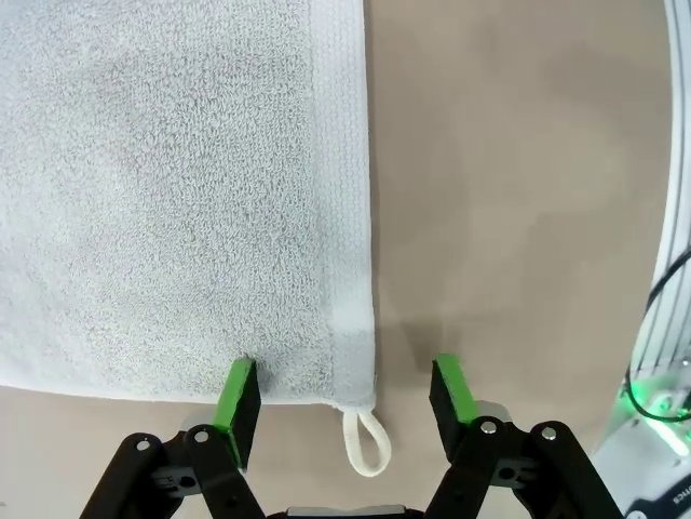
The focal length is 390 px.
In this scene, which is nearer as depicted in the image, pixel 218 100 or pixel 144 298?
pixel 218 100

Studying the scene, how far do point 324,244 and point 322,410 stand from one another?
0.074 metres

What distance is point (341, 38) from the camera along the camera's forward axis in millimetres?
112

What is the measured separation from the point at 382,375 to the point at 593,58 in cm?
15.1

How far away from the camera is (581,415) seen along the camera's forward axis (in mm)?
168

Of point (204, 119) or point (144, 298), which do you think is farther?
point (144, 298)

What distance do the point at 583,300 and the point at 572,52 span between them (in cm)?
10.0

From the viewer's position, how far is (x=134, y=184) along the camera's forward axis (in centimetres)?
12.7

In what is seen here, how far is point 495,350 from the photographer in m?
0.152

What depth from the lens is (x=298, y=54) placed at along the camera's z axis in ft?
0.374

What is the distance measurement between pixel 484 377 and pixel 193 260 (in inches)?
5.01

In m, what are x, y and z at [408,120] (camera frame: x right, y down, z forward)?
(0.021, -0.048, 0.122)

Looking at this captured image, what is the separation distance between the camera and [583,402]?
0.542ft

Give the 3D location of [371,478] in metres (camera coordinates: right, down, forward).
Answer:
(0.014, 0.107, 0.178)

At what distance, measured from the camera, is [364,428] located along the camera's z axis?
0.167 m

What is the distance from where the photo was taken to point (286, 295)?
0.142m

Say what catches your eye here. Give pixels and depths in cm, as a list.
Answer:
- towel (184, 184): 12.8 cm
